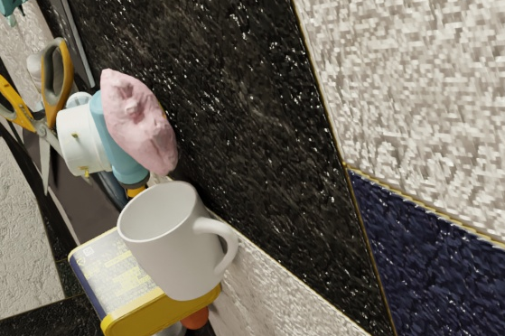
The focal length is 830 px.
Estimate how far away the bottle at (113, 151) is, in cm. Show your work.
Edge pixels: (91, 98), (145, 185)
Physical size ≈ 10.7 cm
Size in pixels = √((145 - 91)² + (185 - 98)²) = 102 px
Distance = focal length × physical size / size in pixels = 830 × 10.7 / 102 = 87.1 cm
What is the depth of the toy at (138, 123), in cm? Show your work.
Edge pixels: (107, 68), (167, 175)
Physical size ≈ 10.7 cm
Size in pixels = √((167 - 107)² + (175 - 68)²) = 123 px
Distance = focal length × physical size / size in pixels = 830 × 10.7 / 123 = 72.2 cm
